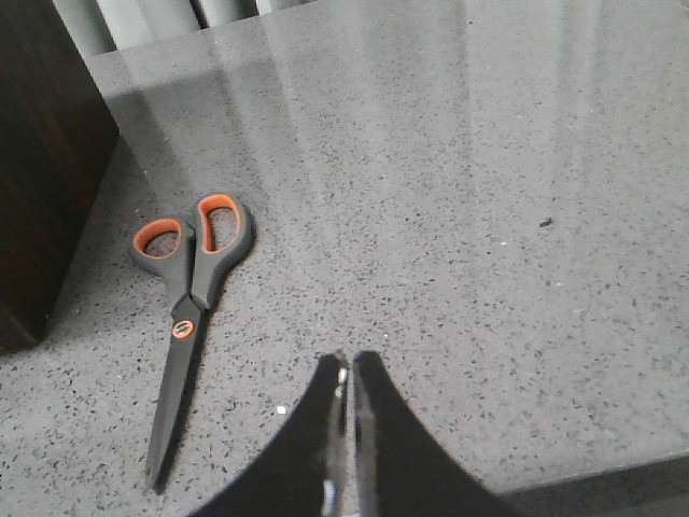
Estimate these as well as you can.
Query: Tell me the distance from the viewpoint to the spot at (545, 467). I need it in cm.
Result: About 19.6 centimeters.
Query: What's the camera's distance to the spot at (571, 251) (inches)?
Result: Looks like 10.8 inches.
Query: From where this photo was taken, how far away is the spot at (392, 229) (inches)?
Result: The spot at (392, 229) sits about 12.4 inches away.
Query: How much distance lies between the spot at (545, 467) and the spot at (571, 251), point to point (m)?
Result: 0.119 meters or so.
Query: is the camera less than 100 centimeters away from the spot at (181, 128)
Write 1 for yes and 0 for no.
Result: 1
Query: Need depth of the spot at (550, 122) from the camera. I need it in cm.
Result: Estimated at 36.9 centimeters.
